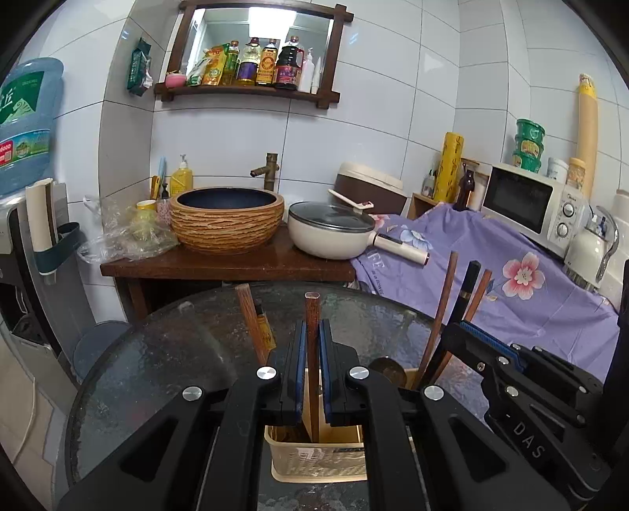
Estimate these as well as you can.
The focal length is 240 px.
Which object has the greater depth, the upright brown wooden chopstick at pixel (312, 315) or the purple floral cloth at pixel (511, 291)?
purple floral cloth
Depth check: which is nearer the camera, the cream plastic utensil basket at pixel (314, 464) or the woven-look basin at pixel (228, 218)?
cream plastic utensil basket
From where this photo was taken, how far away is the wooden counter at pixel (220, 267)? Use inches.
24.0
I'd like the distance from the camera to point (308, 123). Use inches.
35.4
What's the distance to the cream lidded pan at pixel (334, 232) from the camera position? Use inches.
26.2
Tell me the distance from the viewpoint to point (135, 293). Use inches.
23.5
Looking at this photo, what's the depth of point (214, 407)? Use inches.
2.7
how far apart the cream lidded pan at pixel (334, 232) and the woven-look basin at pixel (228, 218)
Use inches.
11.4
